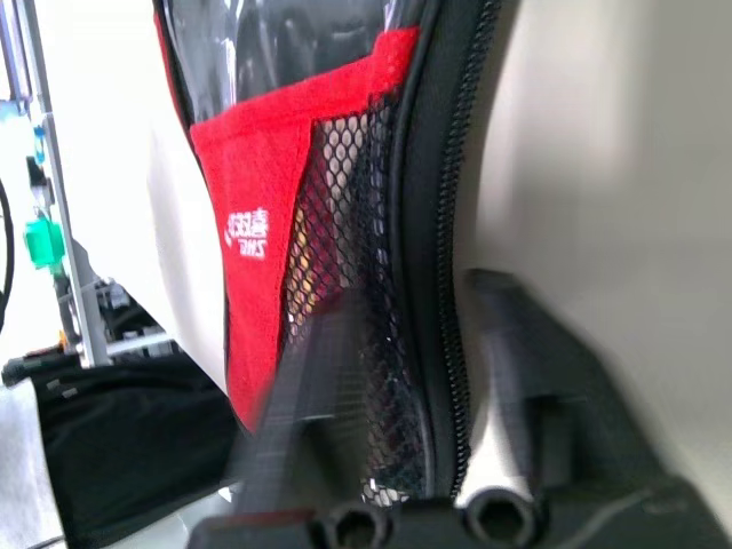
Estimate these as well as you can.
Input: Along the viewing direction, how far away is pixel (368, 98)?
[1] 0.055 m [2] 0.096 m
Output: 2
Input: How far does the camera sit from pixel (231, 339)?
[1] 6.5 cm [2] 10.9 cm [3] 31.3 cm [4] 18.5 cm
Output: 4
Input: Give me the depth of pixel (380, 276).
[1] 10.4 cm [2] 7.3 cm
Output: 1
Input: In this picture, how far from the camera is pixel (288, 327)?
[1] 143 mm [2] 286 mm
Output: 1
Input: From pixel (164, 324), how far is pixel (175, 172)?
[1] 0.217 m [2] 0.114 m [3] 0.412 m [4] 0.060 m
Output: 2
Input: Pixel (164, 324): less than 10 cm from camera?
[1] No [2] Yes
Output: 1
